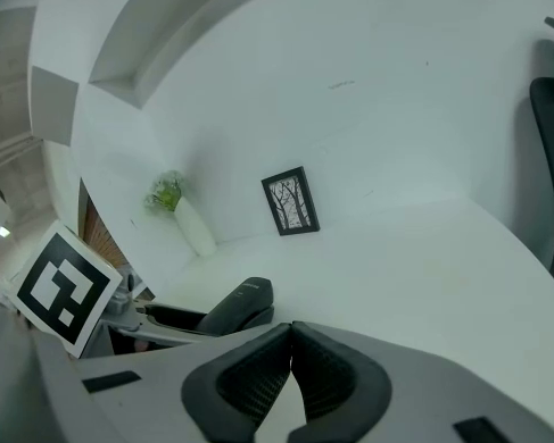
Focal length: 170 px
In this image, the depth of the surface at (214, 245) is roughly 550 millimetres.
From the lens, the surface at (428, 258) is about 186 millimetres away.
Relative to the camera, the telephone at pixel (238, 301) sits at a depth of 184 millimetres.
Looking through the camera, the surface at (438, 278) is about 152 millimetres away.
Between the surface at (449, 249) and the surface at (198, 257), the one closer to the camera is the surface at (449, 249).
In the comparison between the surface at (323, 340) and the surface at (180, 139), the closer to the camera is the surface at (323, 340).
